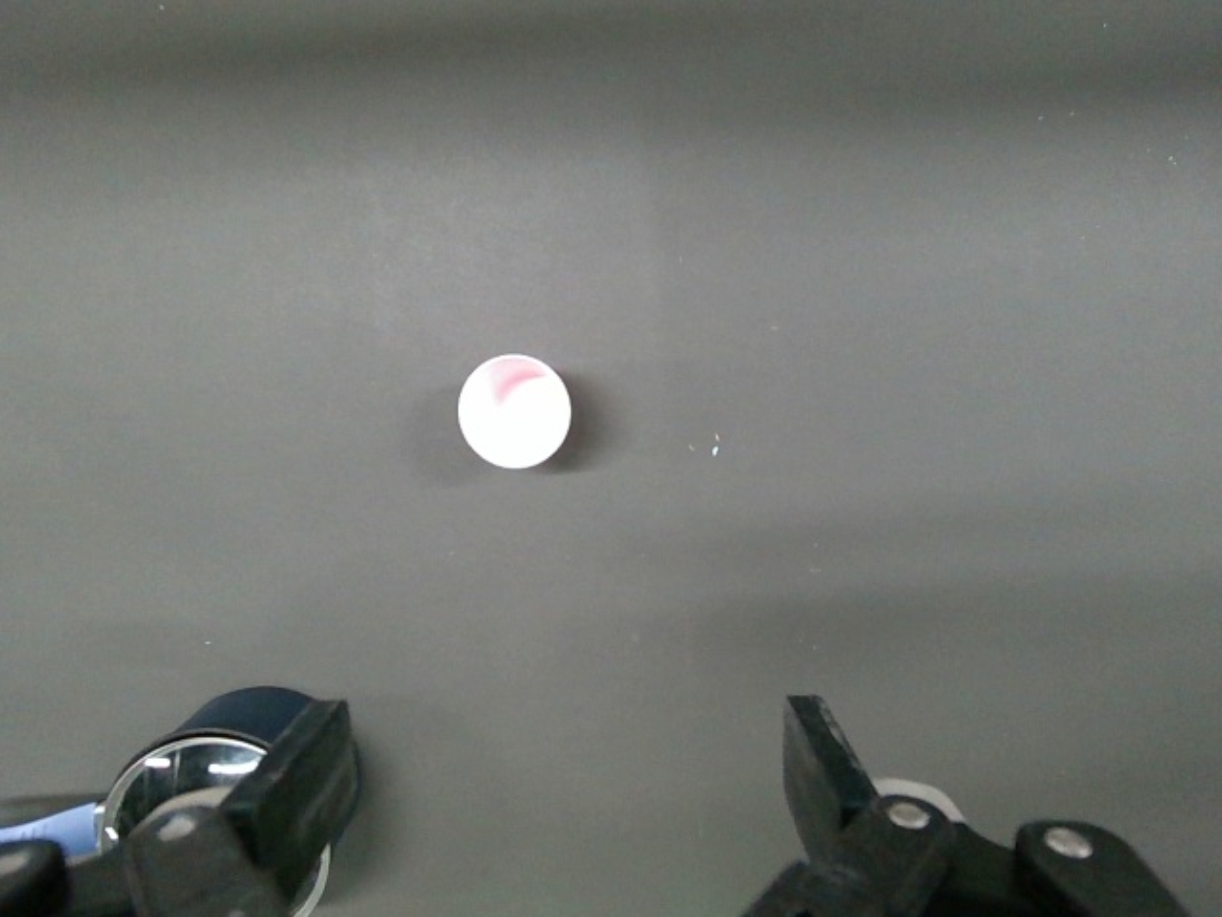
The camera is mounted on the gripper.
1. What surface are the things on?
a plain grey surface
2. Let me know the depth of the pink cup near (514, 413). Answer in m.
0.518
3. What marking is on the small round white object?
a curved pink patch
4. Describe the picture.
A small round white and pink object sits on a grey surface, with black gripper fingers at the bottom edge and a dark blue, glass-topped container partly hidden behind the left one.
